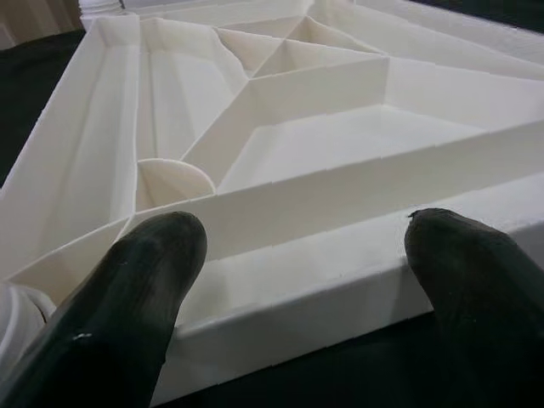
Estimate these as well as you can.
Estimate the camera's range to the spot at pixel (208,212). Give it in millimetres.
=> That's 128 mm.
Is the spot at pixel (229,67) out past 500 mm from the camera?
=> no
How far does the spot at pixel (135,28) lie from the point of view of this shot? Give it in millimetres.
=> 389 mm from the camera.
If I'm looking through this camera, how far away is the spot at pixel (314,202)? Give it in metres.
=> It's about 0.140 m away.
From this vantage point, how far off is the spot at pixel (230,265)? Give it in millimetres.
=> It's roughly 141 mm from the lens.
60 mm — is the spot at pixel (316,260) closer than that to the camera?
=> no
